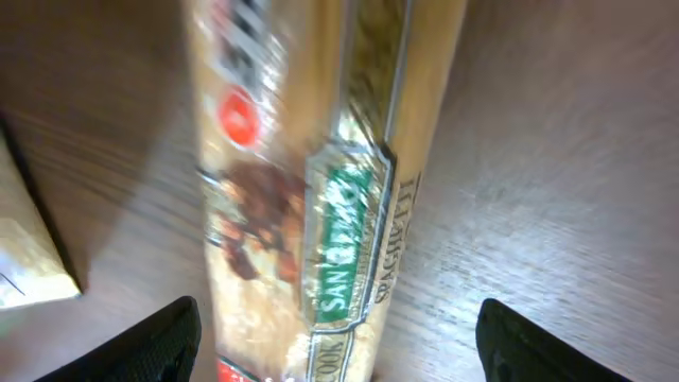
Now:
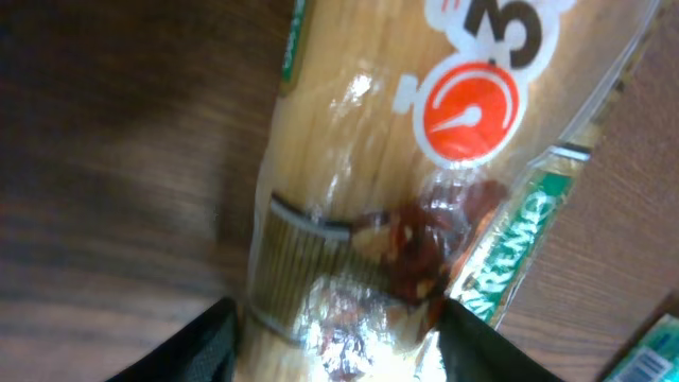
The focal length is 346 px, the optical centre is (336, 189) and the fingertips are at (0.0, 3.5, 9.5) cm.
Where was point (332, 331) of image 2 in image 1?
[228, 240]
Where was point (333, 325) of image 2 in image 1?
[226, 236]
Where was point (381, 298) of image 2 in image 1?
[246, 230]
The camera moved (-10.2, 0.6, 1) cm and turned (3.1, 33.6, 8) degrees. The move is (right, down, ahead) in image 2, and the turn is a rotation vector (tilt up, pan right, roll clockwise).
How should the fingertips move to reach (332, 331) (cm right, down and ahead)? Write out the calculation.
In image 1: (228, 240)
Lens distortion: small
Corrected for the turn = (228, 240) rotated by (-3.1, -33.6, -8) degrees = (-76, 333)
Disparity in x = -76 − 332 = -408 px
Pixels from centre = -76 − 336 = -412 px
Depth = (focal length × move right − pixels from centre × move ahead) / disparity = (346 × (-10.2) − (-412) × 1) / (-408) = (-3529.2 − (-412)) / (-408) = -3117.2 / (-408) = 7.6 cm
Right of the camera = (x − centre x) × depth / focal length = (332 − 336) × 7.6 / 346 = -0.1 cm
Down from the camera = (y − centre y) × depth / focal length = (331 − 189) × 7.6 / 346 = 3.1 cm
From the fingertips = (right, down, depth) − fingertips = (-0.1, 3.1, 7.6) − (0.0, 3.5, 9.5) = (-0.1, -0.4, -1.9) cm
Between the fingers? maybe
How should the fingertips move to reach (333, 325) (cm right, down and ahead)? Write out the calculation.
In image 1: (226, 236)
Lens distortion: small
Corrected for the turn = (226, 236) rotated by (-3.1, -33.6, -8) degrees = (-82, 328)
Disparity in x = -82 − 333 = -415 px
Pixels from centre = -82 − 336 = -418 px
Depth = (focal length × move right − pixels from centre × move ahead) / disparity = (346 × (-10.2) − (-418) × 1) / (-415) = (-3529.2 − (-418)) / (-415) = -3111.2 / (-415) = 7.5 cm
Right of the camera = (x − centre x) × depth / focal length = (333 − 336) × 7.5 / 346 = -0.1 cm
Down from the camera = (y − centre y) × depth / focal length = (325 − 189) × 7.5 / 346 = 2.9 cm
From the fingertips = (right, down, depth) − fingertips = (-0.1, 2.9, 7.5) − (0.0, 3.5, 9.5) = (-0.1, -0.6, -2.0) cm
Between the fingers? maybe
